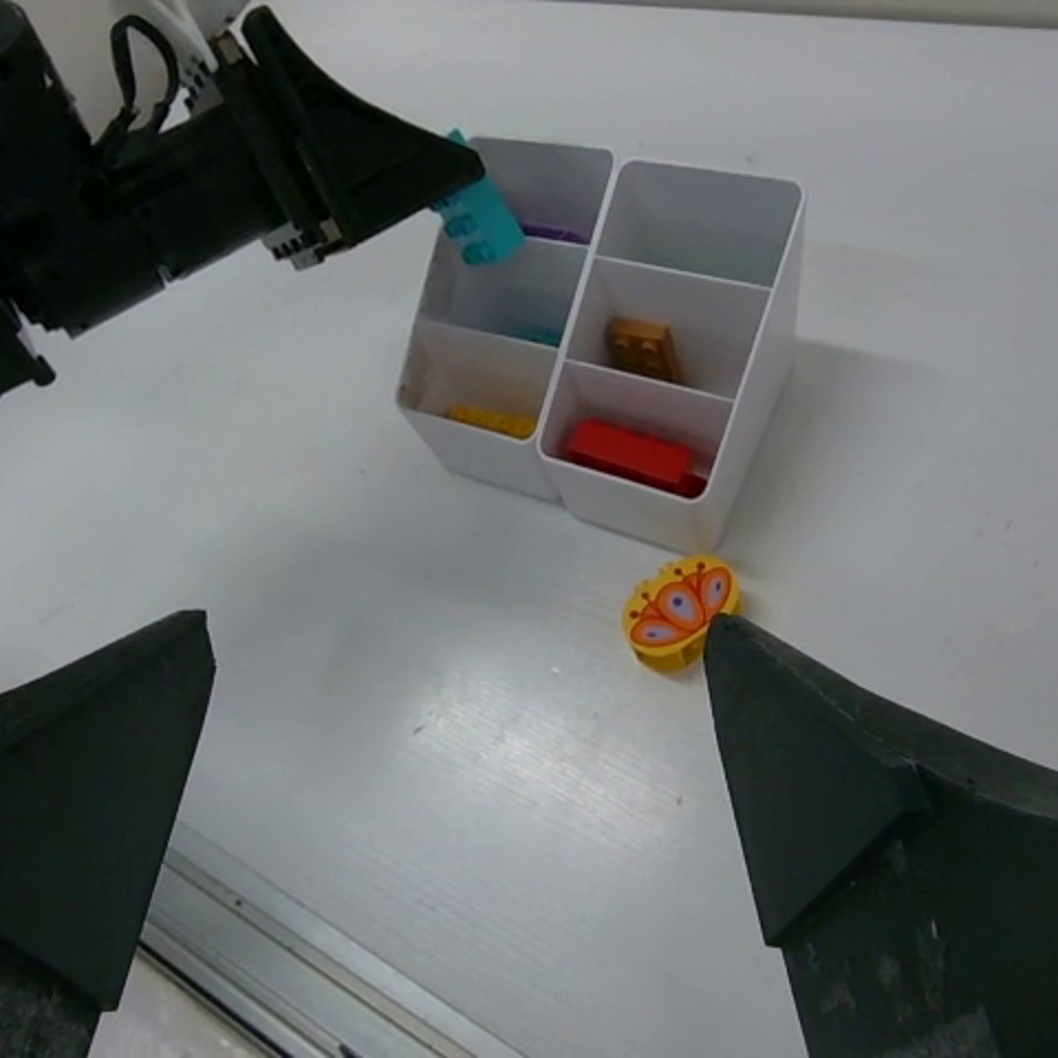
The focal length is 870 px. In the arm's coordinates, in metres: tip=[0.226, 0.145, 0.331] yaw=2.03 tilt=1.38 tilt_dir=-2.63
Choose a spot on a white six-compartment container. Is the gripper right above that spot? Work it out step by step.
White six-compartment container: pixel (693, 252)
Spot straight below the gripper: (679, 865)
Offset right in the image ≈ 0.049 m
Offset up in the image ≈ 0.305 m
Image right, in the arm's axes = (cos(yaw), sin(yaw)) = (cos(2.03), sin(2.03)) = (-0.443, 0.896)
Image up, in the arm's axes = (-sin(yaw), cos(yaw)) = (-0.896, -0.443)
Move = offset right × image right + offset up × image up = 0.049 × (-0.443, 0.896) + 0.305 × (-0.896, -0.443) = (-0.295, -0.091) m
New position = tip + move = (0.226, 0.145) + (-0.295, -0.091) = (-0.069, 0.054) m
Length of the move = √((-0.295)² + (-0.091)²) = 0.309 m
Lined up (within 0.02 m)? 0.309 ≥ 0.02, so no
